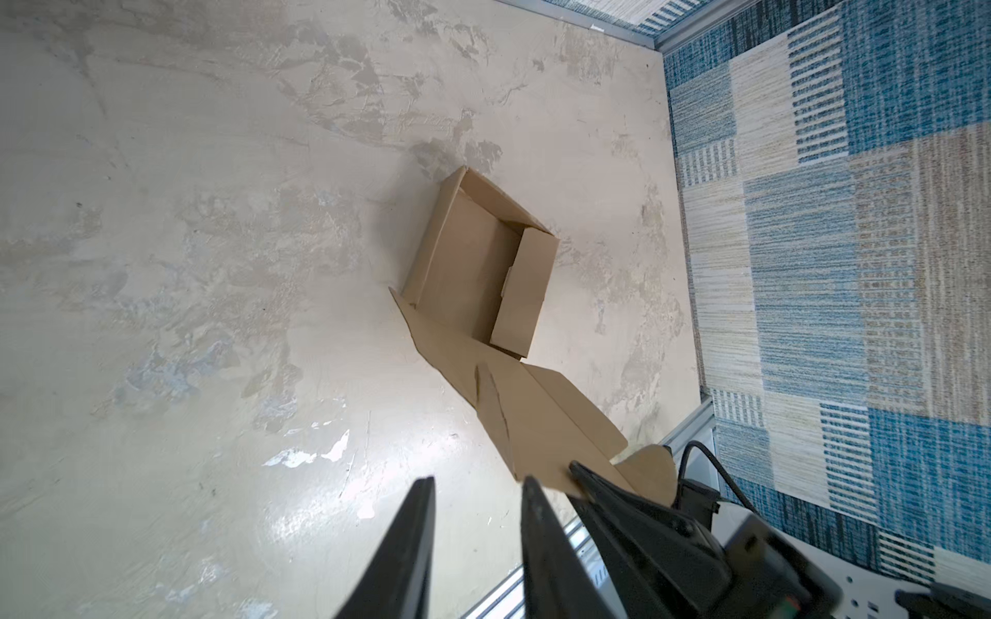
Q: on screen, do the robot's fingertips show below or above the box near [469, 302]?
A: below
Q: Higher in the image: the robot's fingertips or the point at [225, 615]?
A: the robot's fingertips
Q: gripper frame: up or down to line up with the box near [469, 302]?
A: down
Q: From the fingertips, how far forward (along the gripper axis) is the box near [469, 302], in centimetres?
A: 32.3
